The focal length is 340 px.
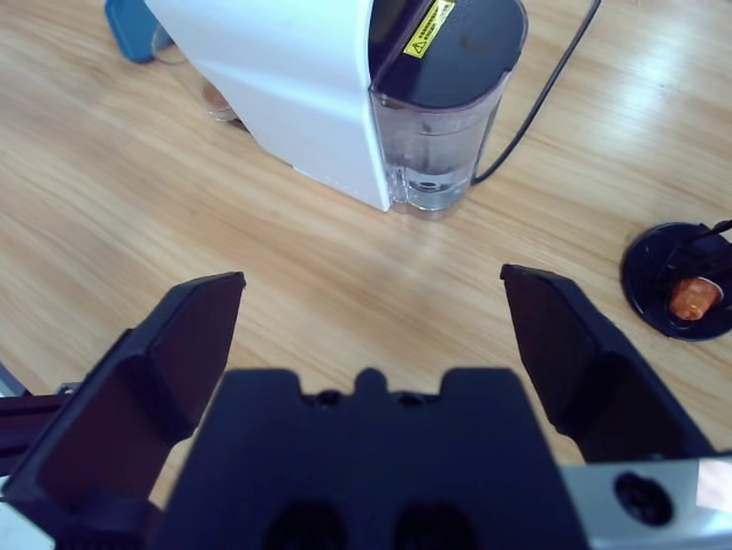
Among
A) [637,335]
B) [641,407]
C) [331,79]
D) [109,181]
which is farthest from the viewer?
[109,181]

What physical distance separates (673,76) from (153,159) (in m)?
0.610

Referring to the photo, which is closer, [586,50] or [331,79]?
[331,79]

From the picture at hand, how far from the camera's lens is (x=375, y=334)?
34.1 cm

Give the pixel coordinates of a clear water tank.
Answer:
(440, 142)

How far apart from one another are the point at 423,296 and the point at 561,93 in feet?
0.885

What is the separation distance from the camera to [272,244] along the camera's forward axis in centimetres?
38.5

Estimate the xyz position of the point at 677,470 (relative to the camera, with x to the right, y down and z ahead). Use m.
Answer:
(0.044, 0.027, 0.044)

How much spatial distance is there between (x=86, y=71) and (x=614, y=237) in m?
0.718

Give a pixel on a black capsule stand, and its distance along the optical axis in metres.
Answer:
[678,281], 0.278 metres

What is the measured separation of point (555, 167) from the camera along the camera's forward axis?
35.4cm

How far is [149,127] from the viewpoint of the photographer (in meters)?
0.455

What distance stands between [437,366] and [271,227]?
23.5 cm

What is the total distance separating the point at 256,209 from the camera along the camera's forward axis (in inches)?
15.70

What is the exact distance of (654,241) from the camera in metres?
0.311

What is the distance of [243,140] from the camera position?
1.397ft

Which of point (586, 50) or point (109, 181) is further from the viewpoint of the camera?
point (109, 181)

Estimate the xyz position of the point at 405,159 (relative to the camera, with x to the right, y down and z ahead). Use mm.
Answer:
(30, -90, 269)

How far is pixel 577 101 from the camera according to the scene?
368mm
